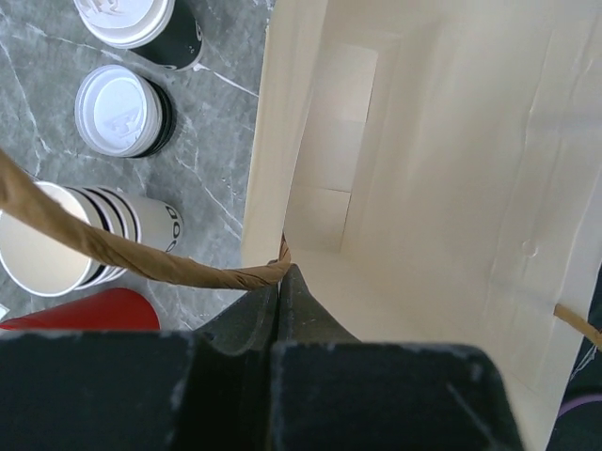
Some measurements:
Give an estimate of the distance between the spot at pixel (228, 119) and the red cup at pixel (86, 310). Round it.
That's roughly 25 centimetres.
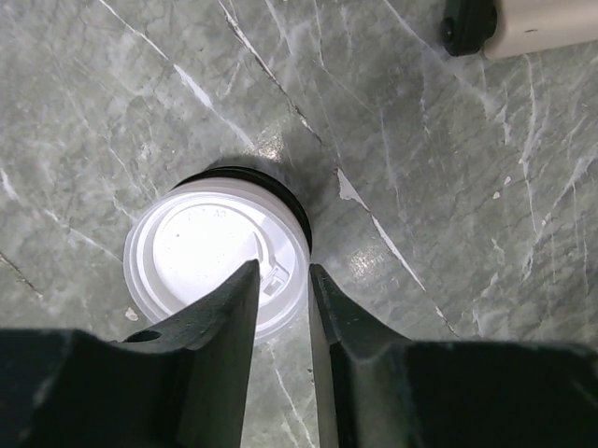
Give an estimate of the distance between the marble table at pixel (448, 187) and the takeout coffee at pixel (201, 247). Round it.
That's roughly 15 centimetres.
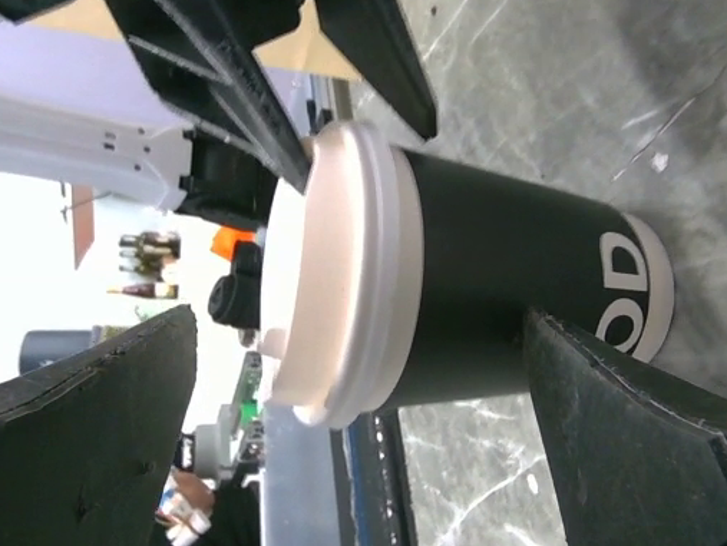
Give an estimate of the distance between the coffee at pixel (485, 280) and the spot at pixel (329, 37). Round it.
That's roughly 11 centimetres.
